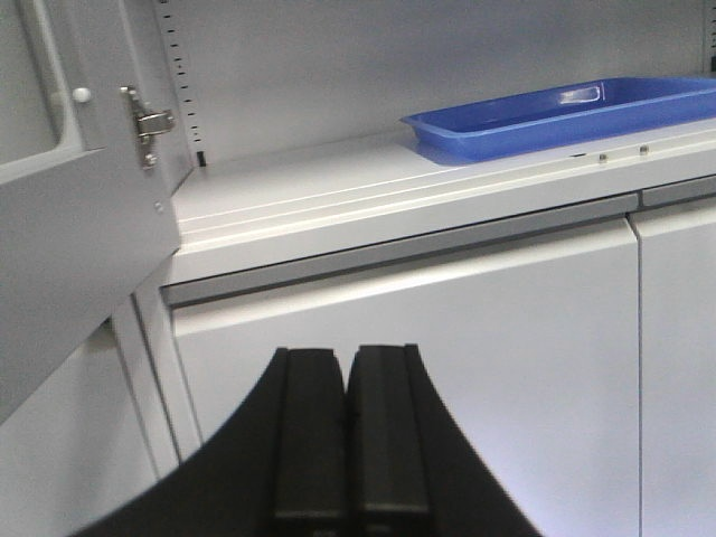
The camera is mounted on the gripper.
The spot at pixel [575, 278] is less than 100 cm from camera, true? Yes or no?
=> Yes
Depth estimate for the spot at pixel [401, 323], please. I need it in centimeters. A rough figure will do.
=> 51 cm
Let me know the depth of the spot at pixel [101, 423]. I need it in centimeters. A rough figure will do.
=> 49 cm
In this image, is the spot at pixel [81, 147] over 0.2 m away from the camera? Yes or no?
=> Yes
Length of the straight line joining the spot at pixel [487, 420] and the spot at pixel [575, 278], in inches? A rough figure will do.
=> 6 in
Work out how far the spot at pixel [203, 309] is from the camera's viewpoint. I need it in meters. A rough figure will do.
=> 0.49 m
